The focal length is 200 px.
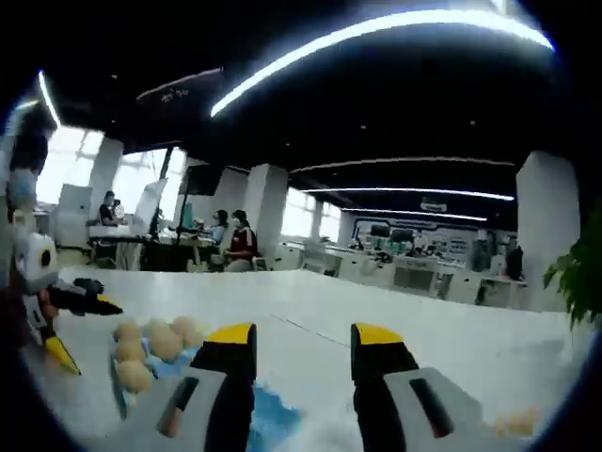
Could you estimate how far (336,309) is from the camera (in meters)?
0.425

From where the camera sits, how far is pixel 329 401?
0.164 metres

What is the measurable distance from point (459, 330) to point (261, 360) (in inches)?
13.14

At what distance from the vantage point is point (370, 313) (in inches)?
14.97

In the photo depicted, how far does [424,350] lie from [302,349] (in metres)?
0.194

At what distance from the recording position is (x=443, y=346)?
0.695ft

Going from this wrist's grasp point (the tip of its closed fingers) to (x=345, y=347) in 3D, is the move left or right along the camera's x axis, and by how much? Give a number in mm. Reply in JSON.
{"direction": "right", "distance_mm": 55}

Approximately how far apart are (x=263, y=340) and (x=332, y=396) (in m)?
0.177

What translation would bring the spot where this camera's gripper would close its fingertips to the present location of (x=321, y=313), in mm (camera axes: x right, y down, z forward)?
(26, 122, 289)

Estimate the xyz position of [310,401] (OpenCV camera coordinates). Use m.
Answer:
(0.008, 0.192, 0.166)

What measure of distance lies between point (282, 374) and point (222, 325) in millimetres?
210

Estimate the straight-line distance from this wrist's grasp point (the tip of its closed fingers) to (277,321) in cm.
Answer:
30.0

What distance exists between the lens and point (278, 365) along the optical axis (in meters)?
0.241

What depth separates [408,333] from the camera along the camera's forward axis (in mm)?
274

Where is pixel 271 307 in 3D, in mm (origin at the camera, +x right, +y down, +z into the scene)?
(-82, 185, 468)

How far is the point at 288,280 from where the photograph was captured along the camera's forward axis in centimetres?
70.7

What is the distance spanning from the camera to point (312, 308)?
0.443 meters

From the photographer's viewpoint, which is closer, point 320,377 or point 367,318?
point 320,377

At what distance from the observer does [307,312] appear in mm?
426

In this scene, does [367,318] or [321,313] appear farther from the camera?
[321,313]

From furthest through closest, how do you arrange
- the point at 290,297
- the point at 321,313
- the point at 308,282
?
the point at 308,282, the point at 290,297, the point at 321,313

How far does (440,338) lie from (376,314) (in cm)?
15.6

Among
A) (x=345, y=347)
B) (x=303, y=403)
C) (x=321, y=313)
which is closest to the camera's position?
(x=303, y=403)

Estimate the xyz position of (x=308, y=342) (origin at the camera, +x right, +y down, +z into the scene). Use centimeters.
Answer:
(0.6, 18.6, 30.3)

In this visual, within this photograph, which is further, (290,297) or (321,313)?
(290,297)

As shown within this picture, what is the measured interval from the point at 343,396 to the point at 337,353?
93 mm
